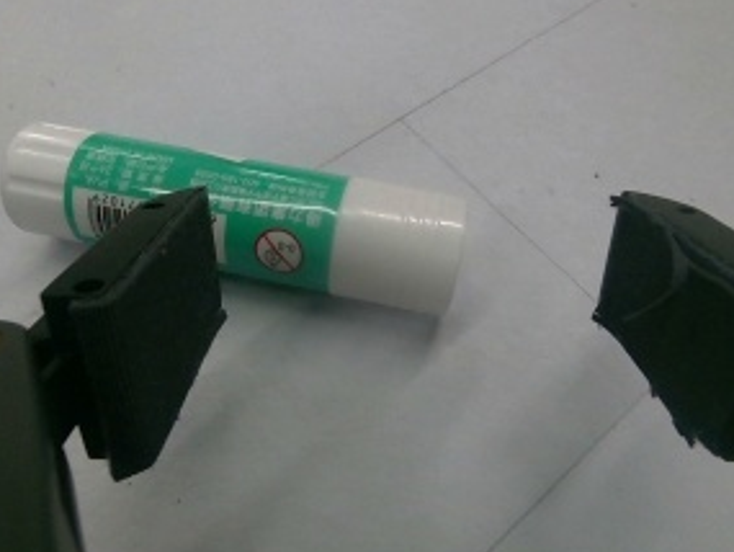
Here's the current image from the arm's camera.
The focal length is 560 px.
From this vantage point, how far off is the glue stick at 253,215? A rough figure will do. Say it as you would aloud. eleven centimetres
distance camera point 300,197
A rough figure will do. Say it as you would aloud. eleven centimetres
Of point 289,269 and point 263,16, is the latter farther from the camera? yep
